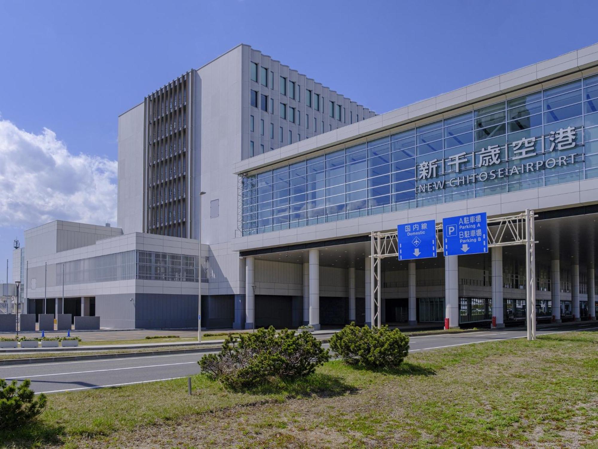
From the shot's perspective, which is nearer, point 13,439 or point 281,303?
point 13,439

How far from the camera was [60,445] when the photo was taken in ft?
25.9

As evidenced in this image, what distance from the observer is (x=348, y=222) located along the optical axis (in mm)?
44844

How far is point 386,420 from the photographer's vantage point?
9.70m

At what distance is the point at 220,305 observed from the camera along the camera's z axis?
202 ft

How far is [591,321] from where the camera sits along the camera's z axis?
59.2 meters

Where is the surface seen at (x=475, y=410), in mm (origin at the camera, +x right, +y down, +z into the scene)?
(3443, 3630, 10438)

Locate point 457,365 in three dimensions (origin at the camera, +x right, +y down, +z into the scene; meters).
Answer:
(4.87, 4.33, 16.41)

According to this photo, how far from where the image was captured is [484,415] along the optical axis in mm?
10055

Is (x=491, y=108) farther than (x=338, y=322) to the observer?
No

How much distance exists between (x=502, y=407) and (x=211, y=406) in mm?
5787

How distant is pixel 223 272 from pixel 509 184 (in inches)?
1335

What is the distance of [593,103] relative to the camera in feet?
106

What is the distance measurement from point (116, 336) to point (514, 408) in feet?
123

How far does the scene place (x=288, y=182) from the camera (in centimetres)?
5106

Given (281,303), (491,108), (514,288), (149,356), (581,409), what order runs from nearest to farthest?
(581,409) < (149,356) < (491,108) < (281,303) < (514,288)

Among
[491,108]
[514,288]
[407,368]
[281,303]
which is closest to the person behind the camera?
[407,368]

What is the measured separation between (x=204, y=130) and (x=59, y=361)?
48.1m

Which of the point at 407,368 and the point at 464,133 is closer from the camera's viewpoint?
the point at 407,368

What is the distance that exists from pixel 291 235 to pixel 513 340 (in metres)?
28.0

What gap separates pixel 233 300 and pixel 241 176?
15.2m

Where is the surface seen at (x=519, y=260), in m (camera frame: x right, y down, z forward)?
(26.20, 4.24, 63.47)

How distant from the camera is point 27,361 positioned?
20.5 meters
